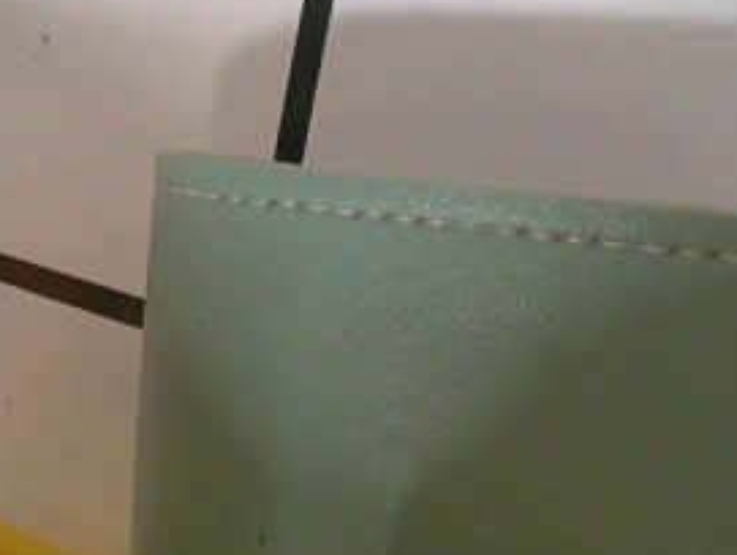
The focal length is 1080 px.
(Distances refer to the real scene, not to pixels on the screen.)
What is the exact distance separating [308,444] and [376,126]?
4.0 centimetres

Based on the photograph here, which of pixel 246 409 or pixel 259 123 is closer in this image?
pixel 246 409

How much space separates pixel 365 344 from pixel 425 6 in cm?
4.4

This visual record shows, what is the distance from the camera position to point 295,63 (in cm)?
12.6

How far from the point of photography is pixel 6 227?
148 millimetres

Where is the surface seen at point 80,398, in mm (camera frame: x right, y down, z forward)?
(-39, 16, 143)

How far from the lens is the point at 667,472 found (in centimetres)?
8.4

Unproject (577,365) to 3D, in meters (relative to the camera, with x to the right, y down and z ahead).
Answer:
(0.017, 0.007, 0.086)

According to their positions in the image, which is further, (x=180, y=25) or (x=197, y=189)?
(x=180, y=25)

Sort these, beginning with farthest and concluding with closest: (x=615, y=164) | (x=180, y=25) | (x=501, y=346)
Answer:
(x=180, y=25) → (x=615, y=164) → (x=501, y=346)

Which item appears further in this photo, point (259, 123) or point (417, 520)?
point (259, 123)

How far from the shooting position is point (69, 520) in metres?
0.145

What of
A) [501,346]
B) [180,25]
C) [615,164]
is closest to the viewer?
[501,346]

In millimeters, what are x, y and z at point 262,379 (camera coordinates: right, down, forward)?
(-10, 10, 101)

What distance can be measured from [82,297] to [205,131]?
1.14 inches

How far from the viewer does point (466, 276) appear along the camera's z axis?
9.0 cm

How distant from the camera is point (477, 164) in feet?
0.383

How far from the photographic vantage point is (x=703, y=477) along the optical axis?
83 millimetres

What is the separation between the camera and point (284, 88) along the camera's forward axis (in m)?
0.127

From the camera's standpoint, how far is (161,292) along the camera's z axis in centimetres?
11.3

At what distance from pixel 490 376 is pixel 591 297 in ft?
0.035

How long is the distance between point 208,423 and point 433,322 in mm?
29

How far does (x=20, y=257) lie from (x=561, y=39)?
0.260 ft
